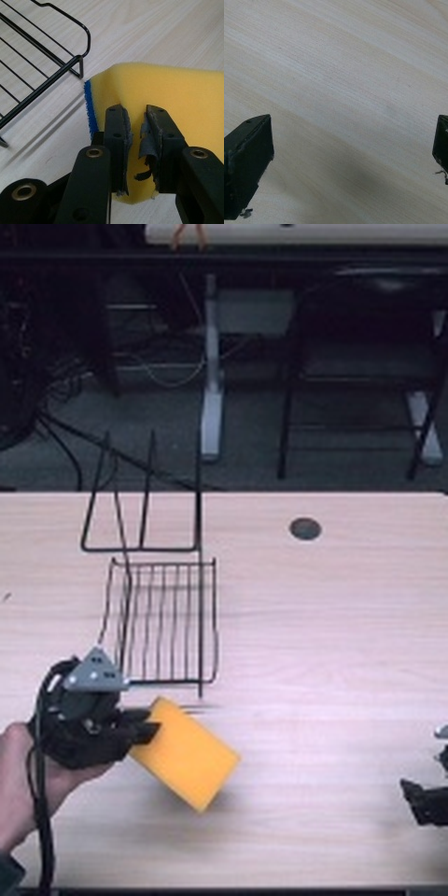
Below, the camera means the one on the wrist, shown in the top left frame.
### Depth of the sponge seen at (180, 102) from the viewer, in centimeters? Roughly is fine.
The sponge seen at (180, 102) sits about 12 cm away.

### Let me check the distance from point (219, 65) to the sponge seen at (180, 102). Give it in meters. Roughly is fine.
Estimated: 0.18 m.

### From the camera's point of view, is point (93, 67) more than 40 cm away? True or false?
False.

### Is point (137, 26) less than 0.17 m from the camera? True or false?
False.

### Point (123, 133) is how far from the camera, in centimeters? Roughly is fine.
Approximately 8 cm.

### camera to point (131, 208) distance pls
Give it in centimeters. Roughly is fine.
19 cm.

